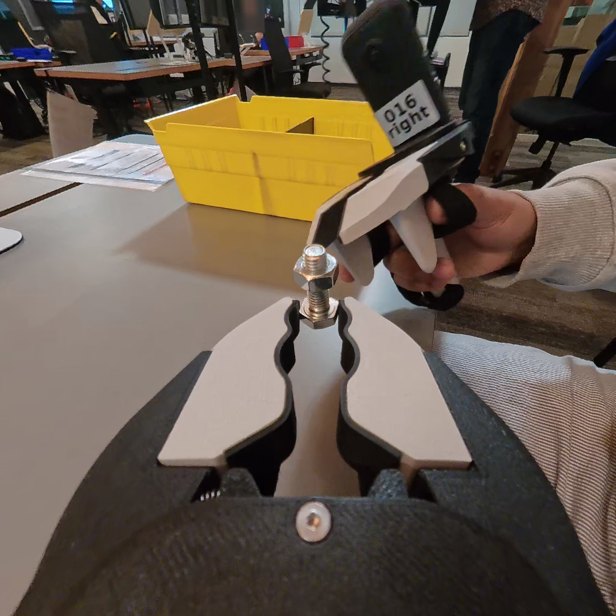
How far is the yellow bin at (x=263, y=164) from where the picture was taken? It's roughly 14.1 inches from the lens.
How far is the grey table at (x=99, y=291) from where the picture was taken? It's roughly 11.9 inches from the lens.
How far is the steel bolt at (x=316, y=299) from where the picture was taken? It's roughly 4.9 inches from the lens.
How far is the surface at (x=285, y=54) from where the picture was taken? It's roughly 121.1 inches from the lens.
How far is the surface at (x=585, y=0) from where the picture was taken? It's roughly 146.5 inches from the lens.
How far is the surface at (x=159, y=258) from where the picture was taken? It's roughly 13.5 inches from the lens.
